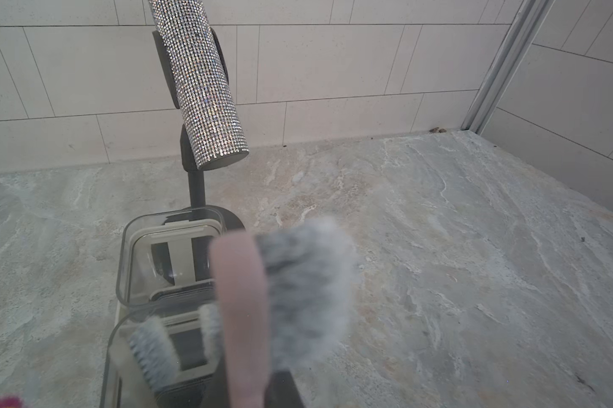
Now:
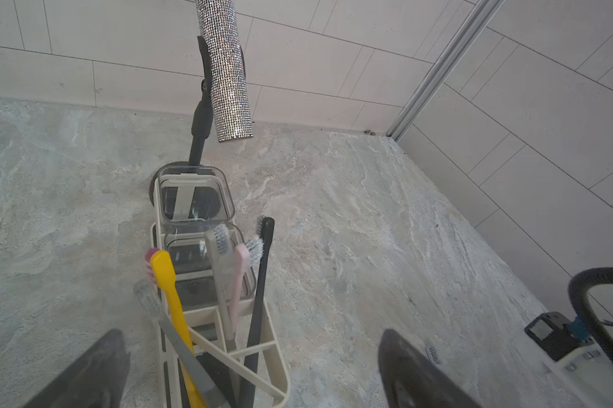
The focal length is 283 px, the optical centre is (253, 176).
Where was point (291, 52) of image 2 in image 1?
[313, 55]
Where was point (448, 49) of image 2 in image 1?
out of view
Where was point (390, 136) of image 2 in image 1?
[467, 129]
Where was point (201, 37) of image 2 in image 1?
[155, 30]
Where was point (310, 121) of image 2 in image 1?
[355, 132]
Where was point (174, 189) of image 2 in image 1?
[164, 245]
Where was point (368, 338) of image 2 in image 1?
out of view
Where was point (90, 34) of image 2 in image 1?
[87, 86]
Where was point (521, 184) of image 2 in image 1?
out of view
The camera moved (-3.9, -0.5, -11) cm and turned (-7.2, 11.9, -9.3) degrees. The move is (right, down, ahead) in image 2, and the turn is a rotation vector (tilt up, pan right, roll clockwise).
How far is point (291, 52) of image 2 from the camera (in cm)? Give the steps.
Same point in image 1: (313, 55)
Lens distortion: small, but non-square pixels can throw off triangulation
Estimated depth ≈ 57.8 cm
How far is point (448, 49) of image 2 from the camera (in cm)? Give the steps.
Same point in image 1: out of view, so can't triangulate
Estimated depth ≈ 68.6 cm
